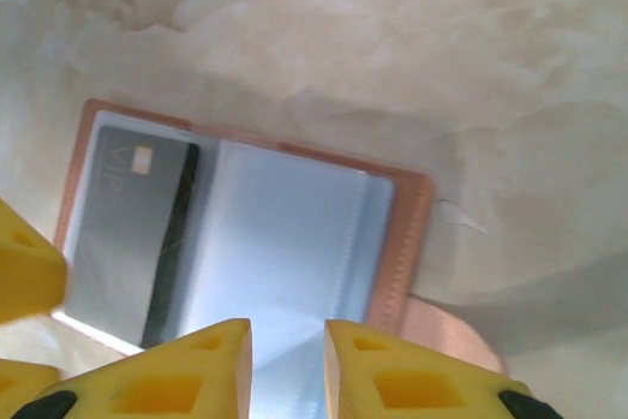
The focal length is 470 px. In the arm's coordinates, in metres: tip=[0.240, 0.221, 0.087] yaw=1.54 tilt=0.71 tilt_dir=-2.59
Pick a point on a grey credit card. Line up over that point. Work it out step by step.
Grey credit card: pixel (130, 226)
Where the gripper would land: (380, 294)
Error right in the picture ~ -0.103 m
Error up in the picture ~ 0.023 m
Picture right, in the arm's axes = (cos(yaw), sin(yaw)) = (cos(1.54), sin(1.54)) = (0.031, 1.000)
Picture up, in the arm's axes = (-sin(yaw), cos(yaw)) = (-1.000, 0.031)
Move = error right * picture right + error up * picture up = -0.103 * (0.031, 1.000) + 0.023 * (-1.000, 0.031) = (-0.026, -0.102) m
Goal = tip + move = (0.240, 0.221) + (-0.026, -0.102) = (0.214, 0.119) m
Length of the move = sqrt((-0.026)**2 + (-0.102)**2) = 0.105 m
Lined up before moving (within 0.02 m)? 0.105 >= 0.02, so no
